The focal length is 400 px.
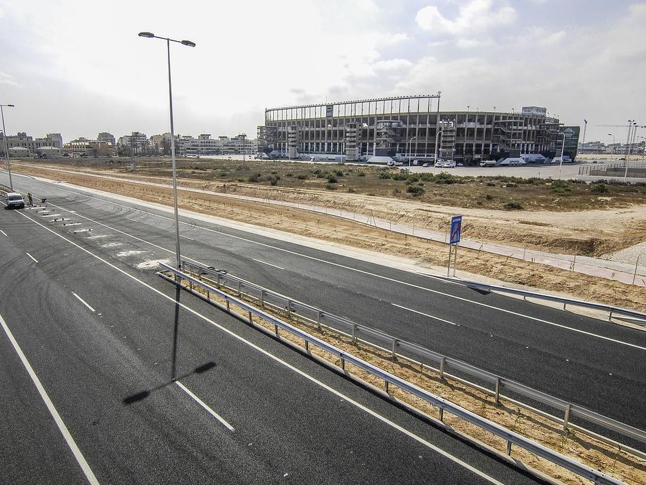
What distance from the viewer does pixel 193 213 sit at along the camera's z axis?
140 ft

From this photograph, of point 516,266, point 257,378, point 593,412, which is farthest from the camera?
point 516,266

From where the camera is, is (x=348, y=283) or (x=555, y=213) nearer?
(x=348, y=283)

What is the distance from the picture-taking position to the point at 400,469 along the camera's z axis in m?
8.89

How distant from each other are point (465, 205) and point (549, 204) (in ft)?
32.8

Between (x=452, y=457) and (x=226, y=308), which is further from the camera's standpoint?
(x=226, y=308)

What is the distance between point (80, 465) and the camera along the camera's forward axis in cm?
856

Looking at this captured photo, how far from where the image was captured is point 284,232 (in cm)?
3384

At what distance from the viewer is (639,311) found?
18.8m

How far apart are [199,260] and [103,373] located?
12991 millimetres

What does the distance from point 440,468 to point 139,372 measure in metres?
8.88

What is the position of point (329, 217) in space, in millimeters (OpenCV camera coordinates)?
(589, -2575, 40701)

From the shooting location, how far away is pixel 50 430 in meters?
9.51

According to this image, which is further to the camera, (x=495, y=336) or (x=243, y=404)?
(x=495, y=336)

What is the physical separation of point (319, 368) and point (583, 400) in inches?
293

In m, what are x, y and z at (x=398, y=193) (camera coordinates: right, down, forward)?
(10.06, -6.61, 55.10)

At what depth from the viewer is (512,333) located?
1596 centimetres

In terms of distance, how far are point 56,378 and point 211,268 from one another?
35.6ft

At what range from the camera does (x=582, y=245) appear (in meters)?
29.5

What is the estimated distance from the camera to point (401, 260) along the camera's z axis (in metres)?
26.2

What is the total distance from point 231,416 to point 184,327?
19.6 ft

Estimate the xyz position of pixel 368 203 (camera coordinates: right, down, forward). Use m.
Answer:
(5.21, -4.52, 46.73)

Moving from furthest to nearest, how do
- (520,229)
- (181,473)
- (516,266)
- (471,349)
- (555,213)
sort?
1. (555,213)
2. (520,229)
3. (516,266)
4. (471,349)
5. (181,473)
